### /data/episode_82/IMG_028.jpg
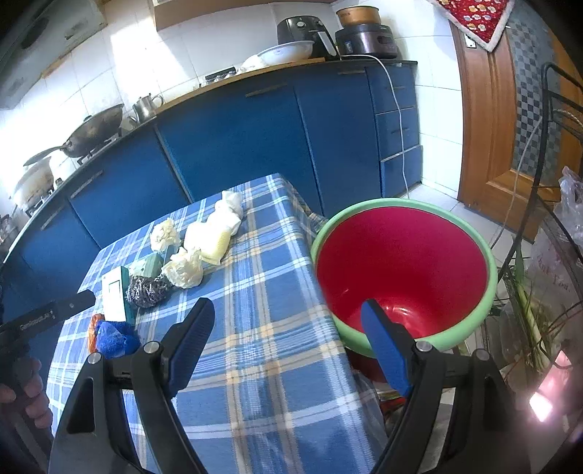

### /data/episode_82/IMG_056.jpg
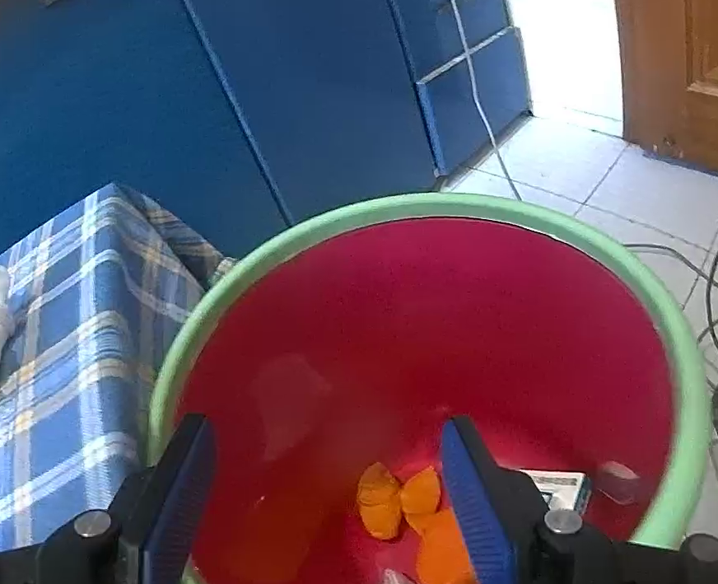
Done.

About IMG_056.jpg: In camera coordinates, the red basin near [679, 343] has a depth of 158 millimeters.
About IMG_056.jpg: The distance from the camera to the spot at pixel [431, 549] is 342 millimeters.
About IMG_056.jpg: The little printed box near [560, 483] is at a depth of 330 millimeters.
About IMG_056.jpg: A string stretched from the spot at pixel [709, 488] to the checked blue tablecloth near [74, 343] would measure 751 millimeters.
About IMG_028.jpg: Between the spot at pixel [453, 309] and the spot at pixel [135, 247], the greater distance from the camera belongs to the spot at pixel [135, 247].
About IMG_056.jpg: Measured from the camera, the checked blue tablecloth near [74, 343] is 241 millimeters away.
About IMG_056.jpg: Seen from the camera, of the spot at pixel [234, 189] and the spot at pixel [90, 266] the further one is the spot at pixel [234, 189].
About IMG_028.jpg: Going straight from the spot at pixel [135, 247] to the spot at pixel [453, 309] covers 638 millimeters.
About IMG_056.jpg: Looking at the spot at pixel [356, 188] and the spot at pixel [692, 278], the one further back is the spot at pixel [356, 188].
